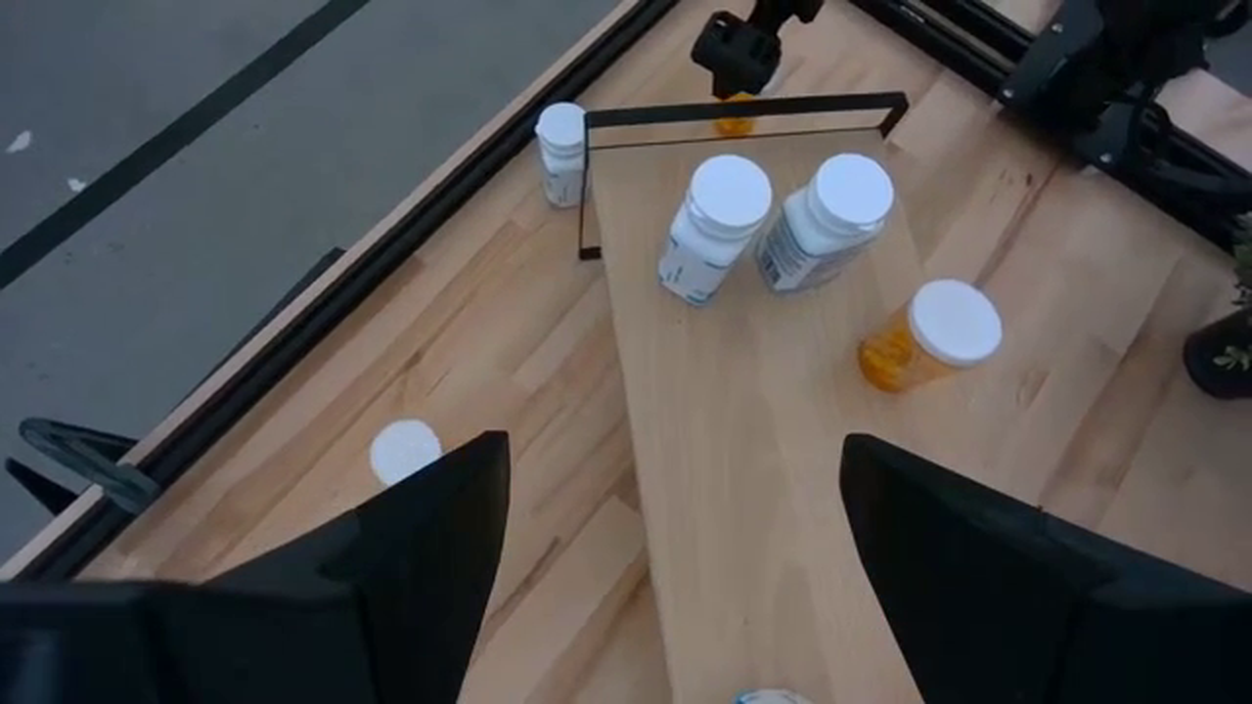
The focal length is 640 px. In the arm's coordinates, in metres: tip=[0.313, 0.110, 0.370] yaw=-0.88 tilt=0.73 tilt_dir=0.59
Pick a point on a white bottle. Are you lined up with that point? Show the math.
White bottle: at (724, 212)
Going straight down, the gripper lands at: (599, 575)
Offset right in the picture ≈ 0.046 m
Offset up in the picture ≈ 0.150 m
Picture right, in the arm's axes = (cos(yaw), sin(yaw)) = (cos(-0.88), sin(-0.88)) = (0.637, -0.771)
Picture up, in the arm's axes = (-sin(yaw), cos(yaw)) = (0.771, 0.637)
Move = offset right × picture right + offset up × picture up = 0.046 × (0.637, -0.771) + 0.150 × (0.771, 0.637) = (0.145, 0.060) m
Goal = tip + move = (0.313, 0.110) + (0.145, 0.060) = (0.458, 0.170) m
Distance to move = √(0.145² + 0.060²) = 0.157 m
Lined up (within 0.02 m)? 0.157 ≥ 0.02, so no
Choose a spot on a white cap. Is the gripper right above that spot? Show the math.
White cap: at (953, 319)
Going straight down, the gripper lands at: (599, 575)
Offset right in the picture ≈ 0.160 m
Offset up in the picture ≈ 0.106 m
Picture right, in the arm's axes = (cos(yaw), sin(yaw)) = (cos(-0.88), sin(-0.88)) = (0.637, -0.771)
Picture up, in the arm's axes = (-sin(yaw), cos(yaw)) = (0.771, 0.637)
Move = offset right × picture right + offset up × picture up = 0.160 × (0.637, -0.771) + 0.106 × (0.771, 0.637) = (0.184, -0.056) m
Goal = tip + move = (0.313, 0.110) + (0.184, -0.056) = (0.497, 0.054) m
Distance to move = √(0.184² + (-0.056)²) = 0.192 m
Lined up (within 0.02 m)? 0.192 ≥ 0.02, so no
